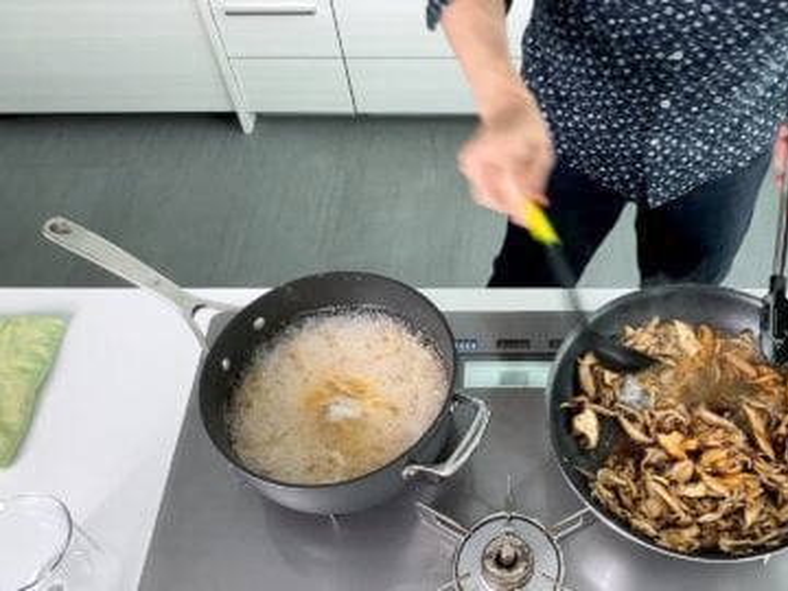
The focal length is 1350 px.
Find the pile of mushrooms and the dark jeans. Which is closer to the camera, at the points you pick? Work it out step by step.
Pile of mushrooms: at (701, 441), depth ≈ 133.8 cm
Dark jeans: at (657, 230), depth ≈ 178.7 cm
Compare the depths: 133.8 < 178.7
Answer: pile of mushrooms
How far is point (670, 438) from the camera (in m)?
1.331
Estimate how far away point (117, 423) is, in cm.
142.9
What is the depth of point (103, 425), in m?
1.426
